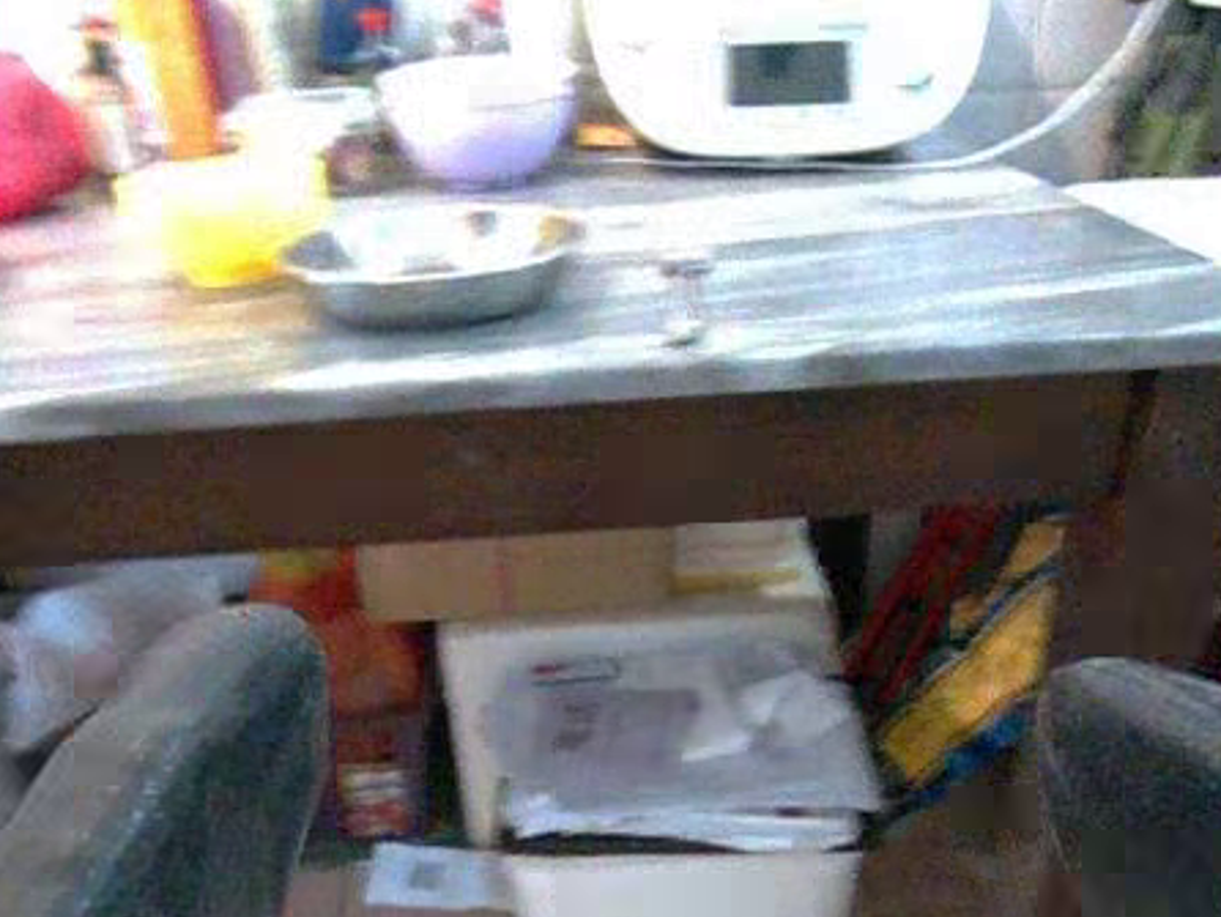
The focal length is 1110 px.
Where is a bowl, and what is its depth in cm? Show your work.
Position in the image: (480, 119)
Edges: (390, 121), (570, 121)
Size in pixels = 570 − 390 = 180 px
Real size ≈ 13.0 cm
Depth = focal length × real size ÷ size in pixels = 1110 × 13.0 ÷ 180 = 80.2 cm
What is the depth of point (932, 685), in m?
1.017
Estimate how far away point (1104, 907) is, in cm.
9.0
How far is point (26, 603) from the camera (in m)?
1.112
